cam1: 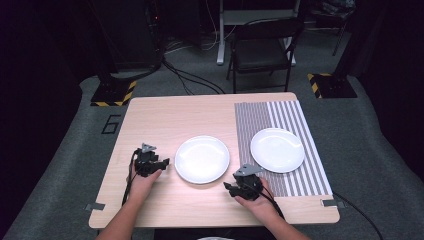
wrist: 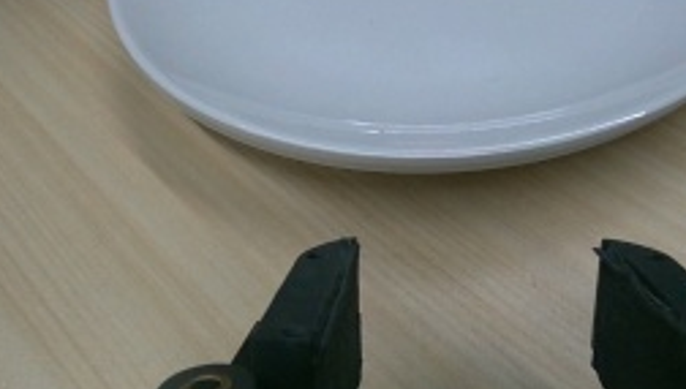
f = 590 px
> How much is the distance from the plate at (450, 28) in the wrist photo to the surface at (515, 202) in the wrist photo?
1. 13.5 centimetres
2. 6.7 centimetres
2
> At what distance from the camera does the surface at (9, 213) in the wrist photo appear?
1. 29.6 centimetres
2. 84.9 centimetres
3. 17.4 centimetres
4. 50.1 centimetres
3
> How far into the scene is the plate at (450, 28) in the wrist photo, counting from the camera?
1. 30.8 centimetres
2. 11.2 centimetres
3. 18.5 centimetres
3
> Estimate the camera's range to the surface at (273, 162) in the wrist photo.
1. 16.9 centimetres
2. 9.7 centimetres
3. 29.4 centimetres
1
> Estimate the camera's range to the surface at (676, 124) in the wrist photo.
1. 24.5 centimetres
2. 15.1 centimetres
2
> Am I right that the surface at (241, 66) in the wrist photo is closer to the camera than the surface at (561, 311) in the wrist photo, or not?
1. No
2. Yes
1
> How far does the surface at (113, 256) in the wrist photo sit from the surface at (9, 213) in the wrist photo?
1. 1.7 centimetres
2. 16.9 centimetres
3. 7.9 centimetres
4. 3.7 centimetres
4
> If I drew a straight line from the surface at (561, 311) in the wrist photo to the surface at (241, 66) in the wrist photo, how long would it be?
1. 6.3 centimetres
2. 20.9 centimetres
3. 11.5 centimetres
3
